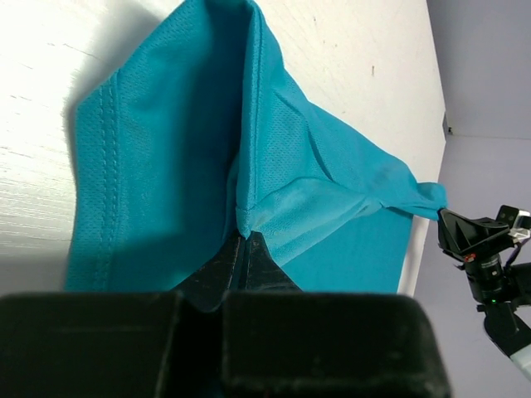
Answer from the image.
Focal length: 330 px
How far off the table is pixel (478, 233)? Its height is 107 mm.
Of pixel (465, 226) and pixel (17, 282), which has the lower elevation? Pixel (17, 282) is lower.
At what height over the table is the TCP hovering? The drop is 31 mm.
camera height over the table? The camera is at 119 mm.
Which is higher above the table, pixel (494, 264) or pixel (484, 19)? Pixel (494, 264) is higher.
